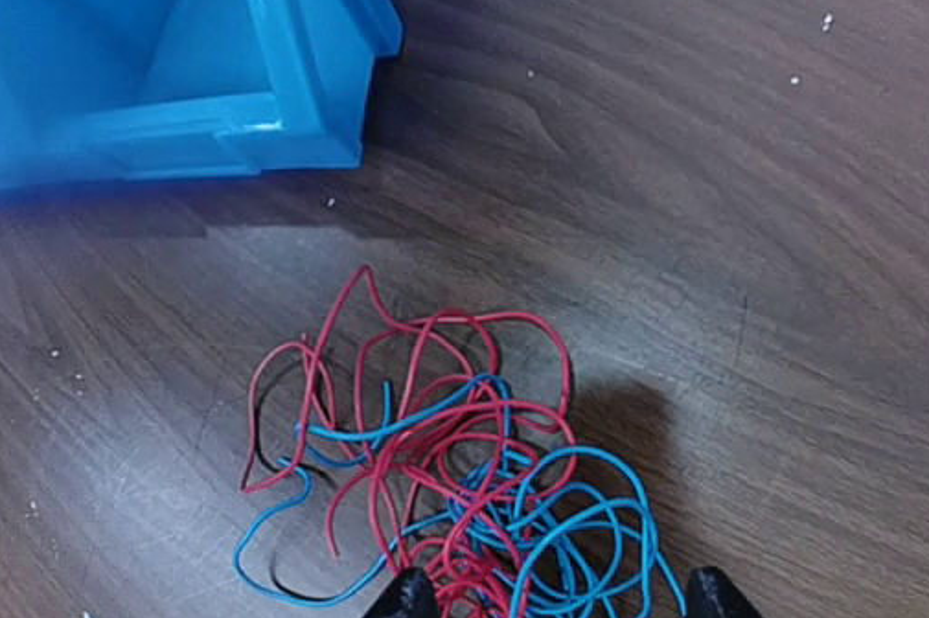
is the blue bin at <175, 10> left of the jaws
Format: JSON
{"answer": true}

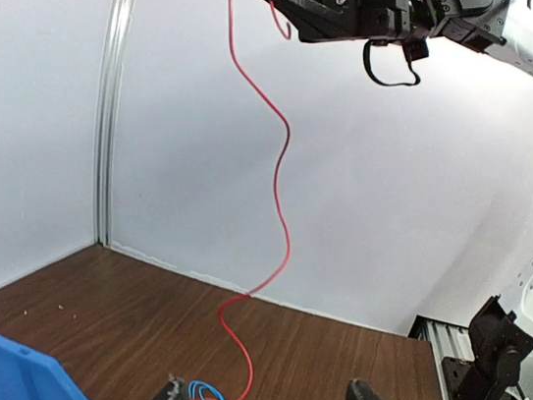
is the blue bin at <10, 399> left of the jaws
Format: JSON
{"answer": true}

